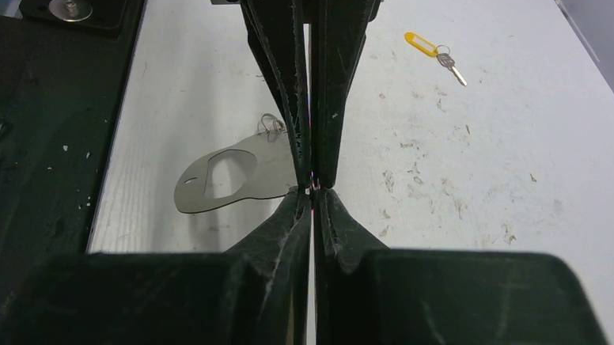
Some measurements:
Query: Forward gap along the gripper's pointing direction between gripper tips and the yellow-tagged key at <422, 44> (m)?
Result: 0.312
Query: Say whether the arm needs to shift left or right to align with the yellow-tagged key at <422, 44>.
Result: right
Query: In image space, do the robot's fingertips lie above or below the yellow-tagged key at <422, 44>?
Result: below
